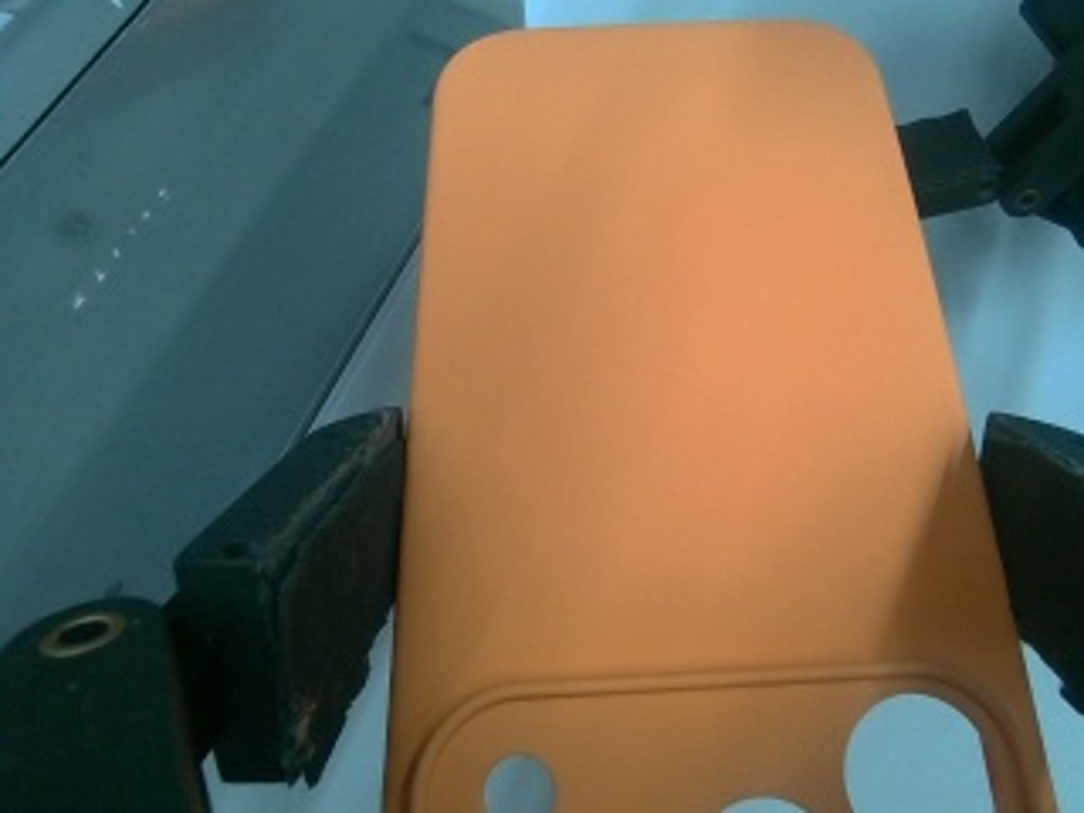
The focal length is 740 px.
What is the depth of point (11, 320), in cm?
17.9
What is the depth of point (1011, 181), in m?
0.154
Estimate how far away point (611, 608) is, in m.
0.077
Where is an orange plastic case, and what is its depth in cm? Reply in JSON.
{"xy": [702, 567], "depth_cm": 7.9}
